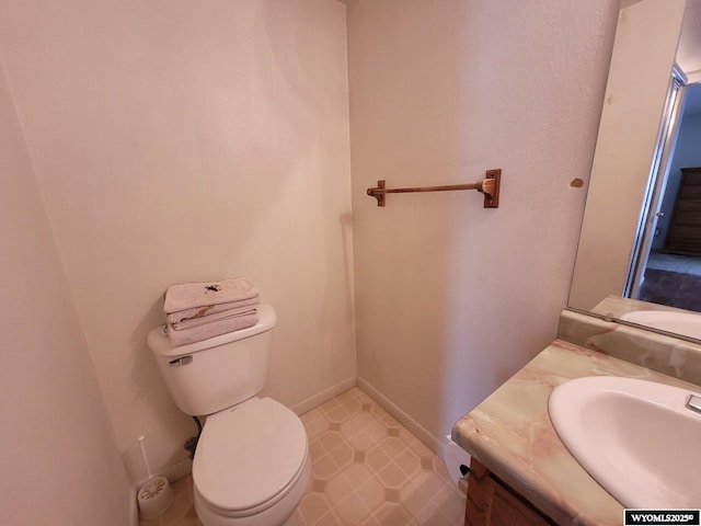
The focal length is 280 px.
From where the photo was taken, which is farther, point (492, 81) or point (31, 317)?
point (492, 81)

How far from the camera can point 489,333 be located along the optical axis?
1104 millimetres

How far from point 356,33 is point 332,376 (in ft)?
6.24

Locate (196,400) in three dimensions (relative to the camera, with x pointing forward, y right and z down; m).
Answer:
(1.10, -0.60, 0.53)

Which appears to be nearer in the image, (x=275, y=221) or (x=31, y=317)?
(x=31, y=317)

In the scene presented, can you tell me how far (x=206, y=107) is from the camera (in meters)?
1.15

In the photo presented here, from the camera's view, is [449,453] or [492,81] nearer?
[492,81]

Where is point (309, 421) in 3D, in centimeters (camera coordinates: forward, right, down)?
(167, -24, 93)

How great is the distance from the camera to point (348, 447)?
1488 mm

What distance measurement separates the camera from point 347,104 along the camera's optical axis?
1527 millimetres

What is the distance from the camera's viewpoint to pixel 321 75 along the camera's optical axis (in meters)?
1.42

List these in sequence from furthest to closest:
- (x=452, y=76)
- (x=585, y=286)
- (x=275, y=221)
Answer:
(x=275, y=221)
(x=452, y=76)
(x=585, y=286)

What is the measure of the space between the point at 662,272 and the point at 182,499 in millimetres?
1950

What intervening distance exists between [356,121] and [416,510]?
72.1 inches

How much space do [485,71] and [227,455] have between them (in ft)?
5.09

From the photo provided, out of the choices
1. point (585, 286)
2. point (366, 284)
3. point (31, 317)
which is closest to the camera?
point (31, 317)

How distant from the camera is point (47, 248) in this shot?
2.86 ft

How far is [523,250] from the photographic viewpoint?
955 millimetres

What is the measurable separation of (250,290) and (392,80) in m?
1.12

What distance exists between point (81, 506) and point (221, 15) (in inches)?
64.6

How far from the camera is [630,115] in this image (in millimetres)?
710

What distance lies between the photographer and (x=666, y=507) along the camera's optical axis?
41 centimetres

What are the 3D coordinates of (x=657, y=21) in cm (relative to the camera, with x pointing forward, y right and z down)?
(66, 72, -56)
